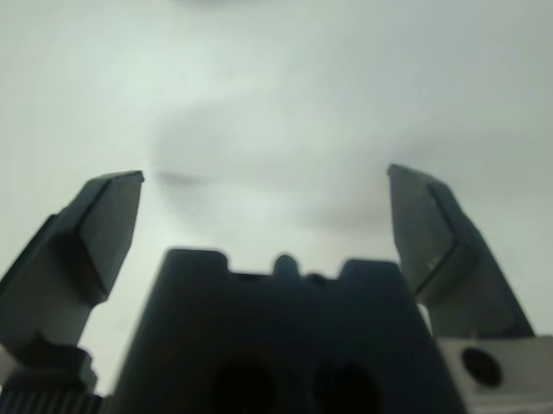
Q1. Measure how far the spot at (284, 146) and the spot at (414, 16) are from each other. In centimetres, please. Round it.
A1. 6 centimetres.

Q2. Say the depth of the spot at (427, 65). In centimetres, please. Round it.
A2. 10 centimetres.

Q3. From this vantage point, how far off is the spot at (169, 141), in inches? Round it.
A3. 4 inches.

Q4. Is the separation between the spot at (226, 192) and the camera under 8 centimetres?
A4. No.

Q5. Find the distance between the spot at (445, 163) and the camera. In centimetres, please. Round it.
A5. 11 centimetres.

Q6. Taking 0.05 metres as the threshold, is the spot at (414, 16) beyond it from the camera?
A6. Yes.

